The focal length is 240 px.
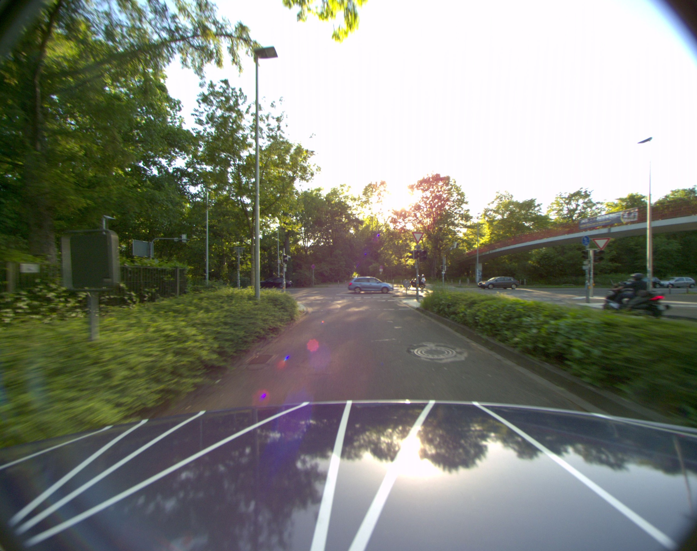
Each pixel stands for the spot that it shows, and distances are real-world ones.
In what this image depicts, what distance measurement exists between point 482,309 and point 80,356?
7570mm

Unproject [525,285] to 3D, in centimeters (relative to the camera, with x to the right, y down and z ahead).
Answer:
(2709, 110, 3788)

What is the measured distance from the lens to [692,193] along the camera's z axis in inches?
1754

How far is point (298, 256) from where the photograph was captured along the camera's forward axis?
141ft

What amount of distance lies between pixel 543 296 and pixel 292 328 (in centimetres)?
2243

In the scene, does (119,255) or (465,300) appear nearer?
(465,300)

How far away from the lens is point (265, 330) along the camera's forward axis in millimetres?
5873

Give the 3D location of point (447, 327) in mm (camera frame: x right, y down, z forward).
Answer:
(2894, 1469, 7286)

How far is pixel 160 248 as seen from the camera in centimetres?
3726

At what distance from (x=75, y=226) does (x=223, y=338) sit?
328 inches

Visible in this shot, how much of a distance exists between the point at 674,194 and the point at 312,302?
246 ft

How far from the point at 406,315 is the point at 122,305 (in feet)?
34.3

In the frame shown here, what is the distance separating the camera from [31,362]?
9.13 feet

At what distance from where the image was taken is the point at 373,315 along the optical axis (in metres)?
10.9

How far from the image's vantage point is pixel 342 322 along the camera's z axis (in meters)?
9.15

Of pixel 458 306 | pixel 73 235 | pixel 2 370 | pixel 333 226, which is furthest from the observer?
pixel 333 226

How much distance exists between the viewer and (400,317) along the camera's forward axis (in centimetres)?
990

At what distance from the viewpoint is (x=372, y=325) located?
8567 mm

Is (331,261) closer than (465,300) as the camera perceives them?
No

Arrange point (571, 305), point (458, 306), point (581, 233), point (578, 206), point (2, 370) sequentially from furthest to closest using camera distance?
point (578, 206) > point (581, 233) > point (571, 305) > point (458, 306) > point (2, 370)

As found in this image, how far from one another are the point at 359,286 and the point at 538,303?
12970 mm

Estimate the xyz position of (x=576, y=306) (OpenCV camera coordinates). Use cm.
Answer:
(1332, 167, 1435)

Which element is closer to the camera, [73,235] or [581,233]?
[73,235]
